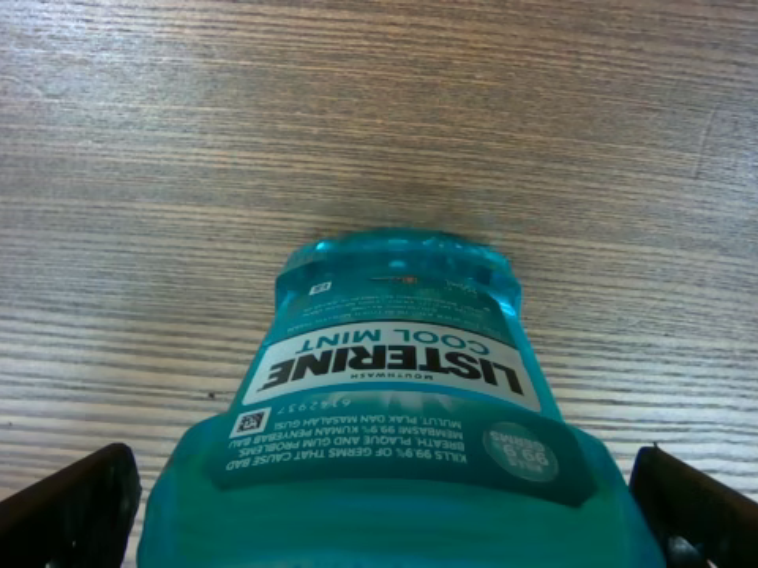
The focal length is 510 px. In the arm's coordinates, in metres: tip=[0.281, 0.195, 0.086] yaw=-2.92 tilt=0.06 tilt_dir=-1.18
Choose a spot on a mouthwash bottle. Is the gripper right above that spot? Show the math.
Mouthwash bottle: at (411, 480)
Spot straight below the gripper: (387, 278)
Gap right in the picture ~ 0.005 m
Gap up in the picture ~ 0.016 m, after correcting for the viewing angle (in raw pixels, the point is below the landing spot)
Picture right, in the arm's axes = (cos(yaw), sin(yaw)) = (cos(-2.92), sin(-2.92)) = (-0.976, -0.220)
Picture up, in the arm's axes = (-sin(yaw), cos(yaw)) = (0.220, -0.976)
Move = gap right * picture right + gap up * picture up = 0.005 * (-0.976, -0.220) + 0.016 * (0.220, -0.976) = (-0.001, -0.017) m
Target = tip + move = (0.281, 0.195) + (-0.001, -0.017) = (0.280, 0.178) m
Length of the move = sqrt((-0.001)**2 + (-0.017)**2) = 0.017 m
Lined up (within 0.02 m)? 0.017 < 0.02, so yes
